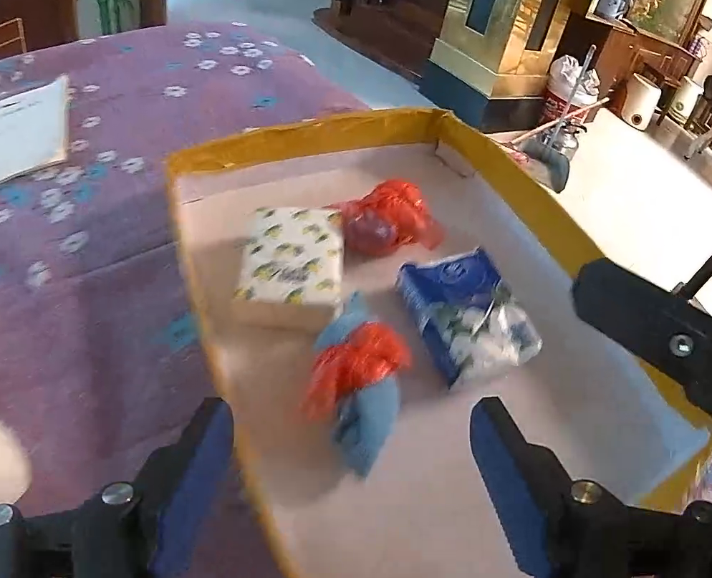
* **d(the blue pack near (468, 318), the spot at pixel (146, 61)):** 49.1 centimeters
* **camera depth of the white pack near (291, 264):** 23.4 centimeters
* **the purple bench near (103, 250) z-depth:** 25.6 centimeters
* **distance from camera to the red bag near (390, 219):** 26.2 centimeters
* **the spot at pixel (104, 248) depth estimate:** 25.7 centimeters
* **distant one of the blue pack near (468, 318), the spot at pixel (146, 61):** the spot at pixel (146, 61)
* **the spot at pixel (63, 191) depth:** 28.5 centimeters
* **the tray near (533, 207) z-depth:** 29.6 centimeters
